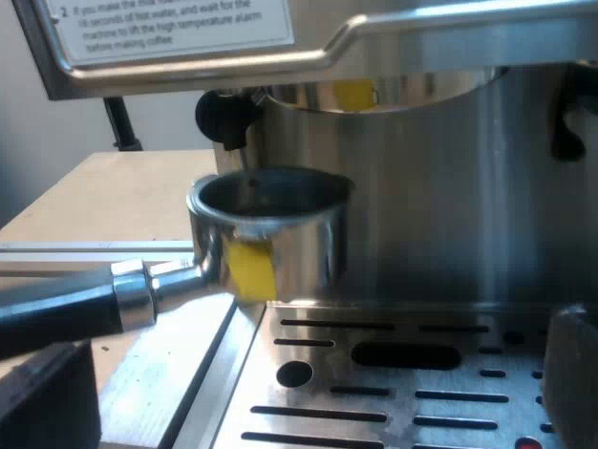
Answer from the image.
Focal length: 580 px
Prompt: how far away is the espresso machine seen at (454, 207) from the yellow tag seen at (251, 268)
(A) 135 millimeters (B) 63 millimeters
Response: (A)

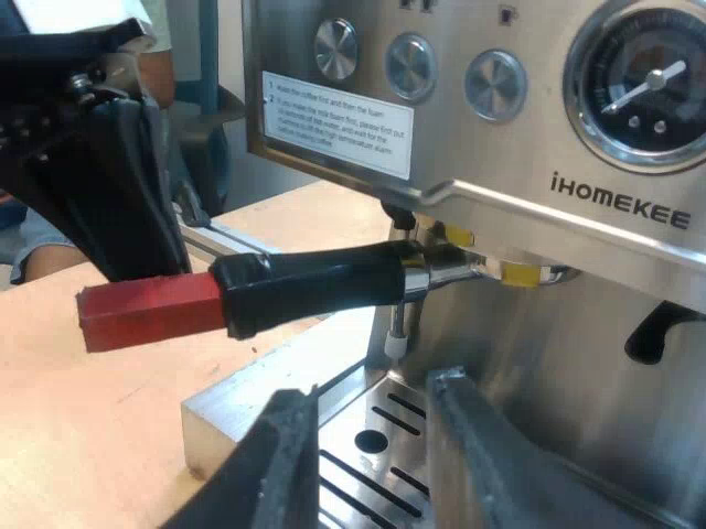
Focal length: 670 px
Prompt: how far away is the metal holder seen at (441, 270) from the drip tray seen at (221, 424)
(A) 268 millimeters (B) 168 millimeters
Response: (B)

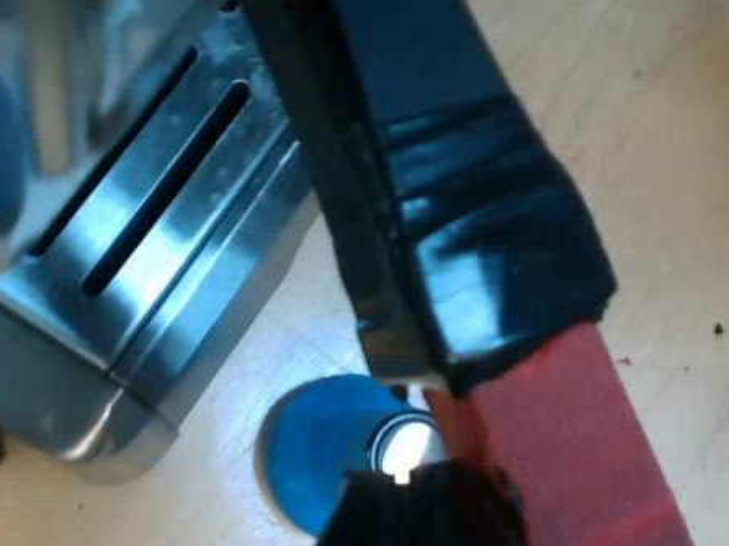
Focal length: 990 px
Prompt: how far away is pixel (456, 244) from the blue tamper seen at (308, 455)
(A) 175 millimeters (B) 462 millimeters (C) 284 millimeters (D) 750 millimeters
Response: (A)

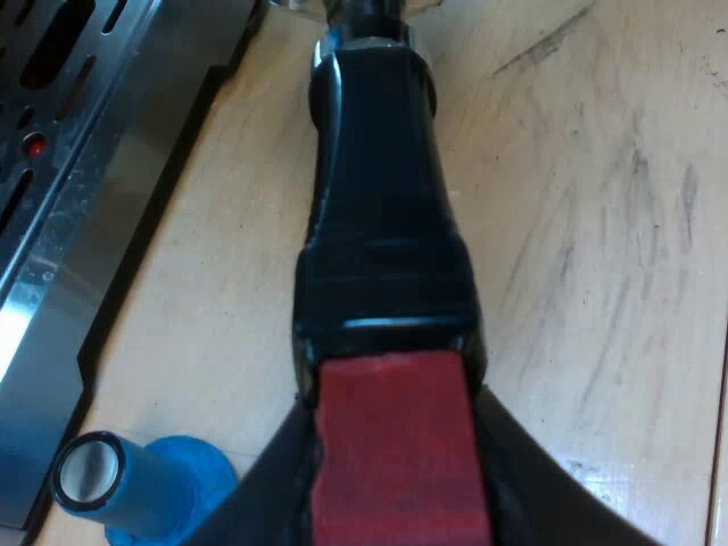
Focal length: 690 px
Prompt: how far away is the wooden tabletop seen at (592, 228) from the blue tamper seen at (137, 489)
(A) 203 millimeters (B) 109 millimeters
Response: (A)

